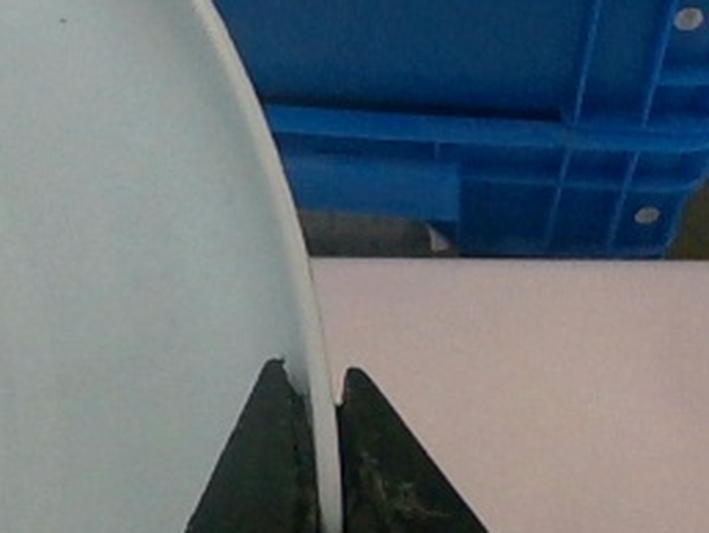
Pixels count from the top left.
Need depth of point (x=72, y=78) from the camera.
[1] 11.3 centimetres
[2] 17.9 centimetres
1

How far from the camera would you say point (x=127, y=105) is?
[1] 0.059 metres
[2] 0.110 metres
2

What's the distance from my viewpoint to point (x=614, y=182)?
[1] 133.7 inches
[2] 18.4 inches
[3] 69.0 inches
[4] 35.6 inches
2

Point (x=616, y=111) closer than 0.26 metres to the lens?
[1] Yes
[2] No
2

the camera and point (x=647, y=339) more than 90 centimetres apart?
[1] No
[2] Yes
1

